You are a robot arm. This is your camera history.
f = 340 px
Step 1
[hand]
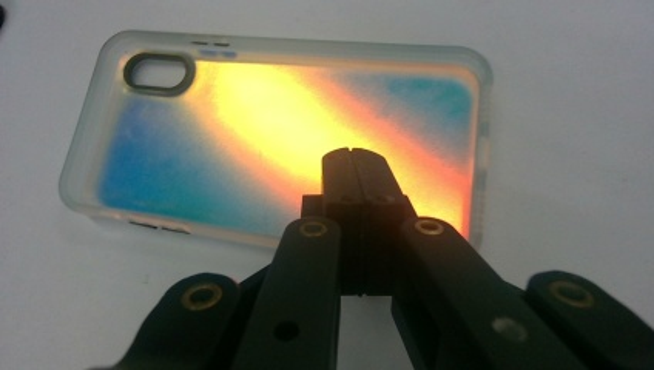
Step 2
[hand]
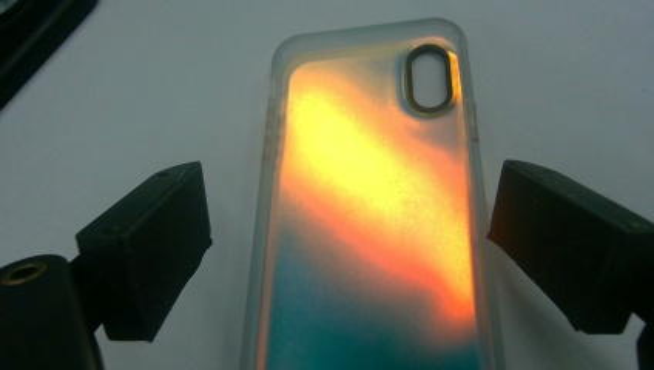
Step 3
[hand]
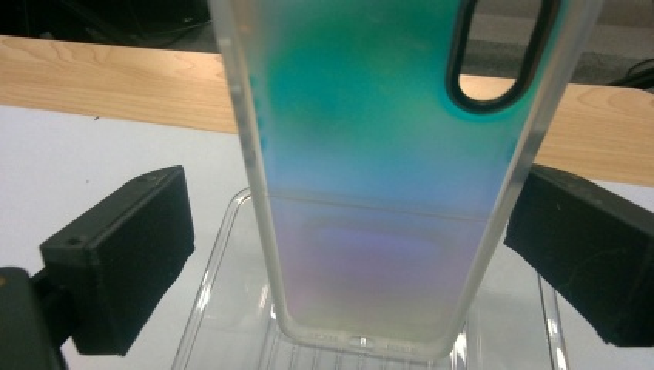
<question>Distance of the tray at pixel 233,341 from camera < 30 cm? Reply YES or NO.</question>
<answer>YES</answer>
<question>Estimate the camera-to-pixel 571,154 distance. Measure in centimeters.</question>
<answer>Roughly 22.9 cm from the viewpoint.</answer>
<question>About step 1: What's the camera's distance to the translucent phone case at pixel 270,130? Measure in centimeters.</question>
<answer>About 12.7 cm from the camera.</answer>
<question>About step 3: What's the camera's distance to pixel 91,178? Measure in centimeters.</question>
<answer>21.7 cm, roughly.</answer>
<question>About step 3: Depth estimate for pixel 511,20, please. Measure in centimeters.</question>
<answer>121.5 cm.</answer>
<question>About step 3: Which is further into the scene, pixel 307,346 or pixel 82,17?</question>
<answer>Looks like pixel 82,17.</answer>
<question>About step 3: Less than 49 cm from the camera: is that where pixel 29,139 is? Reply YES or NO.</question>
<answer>YES</answer>
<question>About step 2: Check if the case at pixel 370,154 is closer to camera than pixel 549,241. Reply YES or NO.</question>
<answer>NO</answer>
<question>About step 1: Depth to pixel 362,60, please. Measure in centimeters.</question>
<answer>It's about 12.7 cm away.</answer>
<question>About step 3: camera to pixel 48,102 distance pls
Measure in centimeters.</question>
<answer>That's 28.8 cm.</answer>
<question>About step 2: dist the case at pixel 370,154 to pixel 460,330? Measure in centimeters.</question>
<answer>It comes to 6.5 cm.</answer>
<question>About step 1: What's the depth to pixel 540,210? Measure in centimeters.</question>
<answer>I'd estimate 10.2 cm.</answer>
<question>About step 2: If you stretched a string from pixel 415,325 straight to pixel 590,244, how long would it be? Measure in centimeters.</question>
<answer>I get 5.0 cm.</answer>
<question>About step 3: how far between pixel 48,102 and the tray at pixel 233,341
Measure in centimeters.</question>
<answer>That's roughly 27.8 cm.</answer>
